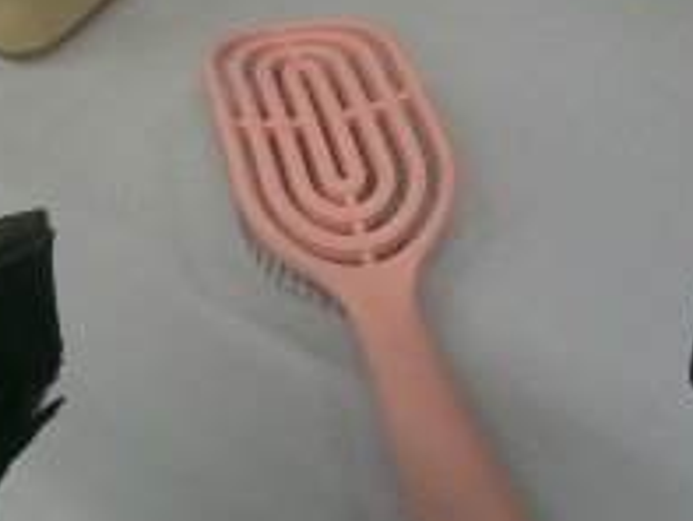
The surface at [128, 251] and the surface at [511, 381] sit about 13.3 centimetres from each other.
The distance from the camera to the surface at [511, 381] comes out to 24.2 centimetres.
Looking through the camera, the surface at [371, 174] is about 25.1 centimetres away.
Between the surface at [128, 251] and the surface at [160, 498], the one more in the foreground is the surface at [160, 498].
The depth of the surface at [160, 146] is 28.6 centimetres.
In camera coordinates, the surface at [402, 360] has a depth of 21.8 centimetres.
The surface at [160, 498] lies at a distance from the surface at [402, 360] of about 7.9 centimetres.
